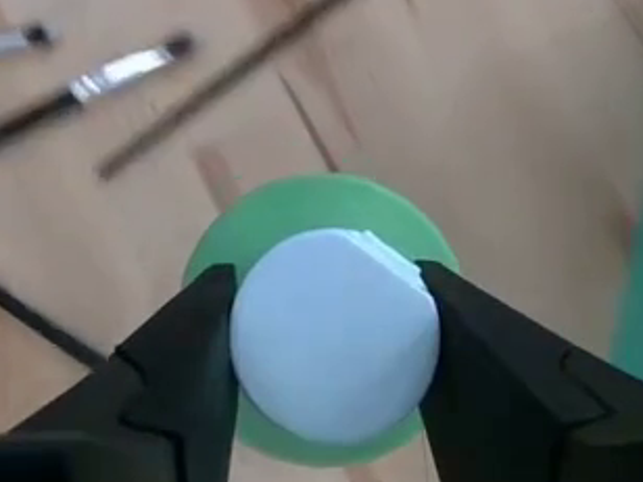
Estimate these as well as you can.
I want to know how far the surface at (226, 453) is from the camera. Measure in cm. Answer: 9.1 centimetres
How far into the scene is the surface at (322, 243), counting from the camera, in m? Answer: 0.086 metres
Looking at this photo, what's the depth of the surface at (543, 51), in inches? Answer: 9.7 inches
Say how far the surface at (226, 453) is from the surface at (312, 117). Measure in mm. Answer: 177 millimetres
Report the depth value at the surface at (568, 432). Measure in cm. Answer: 6.4 centimetres
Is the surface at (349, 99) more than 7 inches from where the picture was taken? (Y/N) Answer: Y
